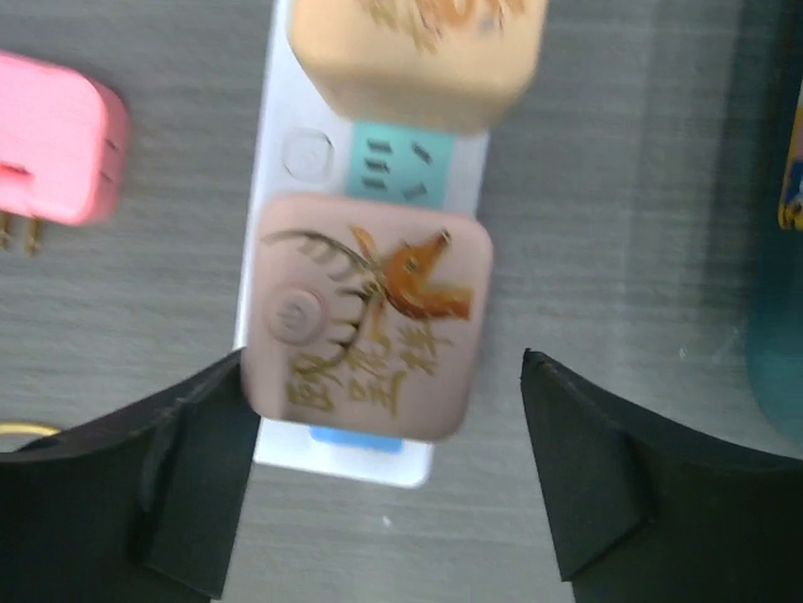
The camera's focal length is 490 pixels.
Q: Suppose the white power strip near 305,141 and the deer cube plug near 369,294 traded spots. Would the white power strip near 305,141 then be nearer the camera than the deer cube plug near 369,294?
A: yes
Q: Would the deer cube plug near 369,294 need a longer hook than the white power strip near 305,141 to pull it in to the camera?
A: no
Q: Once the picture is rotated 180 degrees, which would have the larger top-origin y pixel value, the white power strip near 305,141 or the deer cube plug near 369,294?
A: the white power strip
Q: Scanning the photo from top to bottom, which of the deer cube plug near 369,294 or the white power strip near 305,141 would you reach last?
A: the deer cube plug
